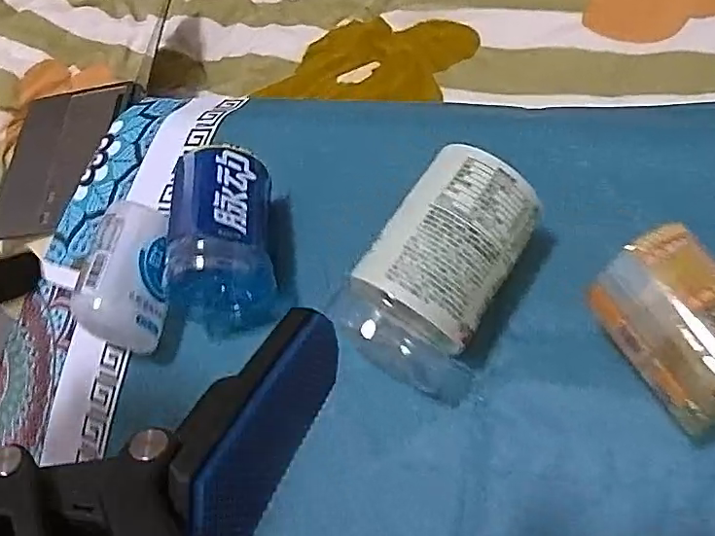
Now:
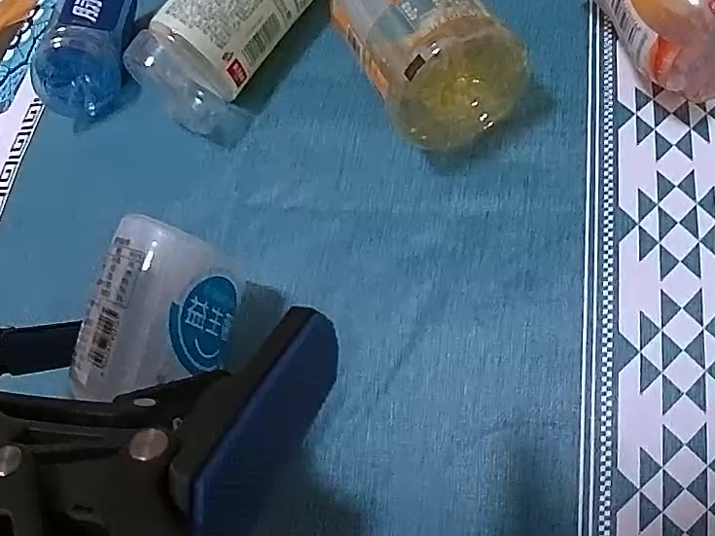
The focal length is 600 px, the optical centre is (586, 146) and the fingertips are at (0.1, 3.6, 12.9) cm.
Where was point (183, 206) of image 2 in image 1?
[404, 458]
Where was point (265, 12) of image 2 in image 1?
[496, 273]
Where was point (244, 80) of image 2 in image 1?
[469, 339]
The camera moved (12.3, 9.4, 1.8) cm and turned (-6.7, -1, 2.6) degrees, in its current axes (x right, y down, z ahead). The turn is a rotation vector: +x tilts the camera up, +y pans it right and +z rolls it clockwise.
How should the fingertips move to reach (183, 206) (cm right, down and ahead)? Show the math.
Same point in image 1: (404, 458)
Lens distortion: too large to triangulate
Estimated depth ≈ 24.6 cm
Right of the camera ≈ -19.9 cm
Down from the camera ≈ 3.0 cm
From the fingertips = (right, down, depth) - fingertips = (-19.9, 3.0, 24.6) - (0.1, 3.6, 12.9) = (-20.0, -0.6, 11.7) cm
Between the fingers? no
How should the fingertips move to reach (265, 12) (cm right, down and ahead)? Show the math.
Same point in image 1: (496, 273)
Lens distortion: too large to triangulate
Estimated depth ≈ 25.9 cm
Right of the camera ≈ -15.8 cm
Down from the camera ≈ -6.6 cm
From the fingertips = (right, down, depth) - fingertips = (-15.8, -6.6, 25.9) - (0.1, 3.6, 12.9) = (-15.9, -10.2, 13.0) cm
Between the fingers? no
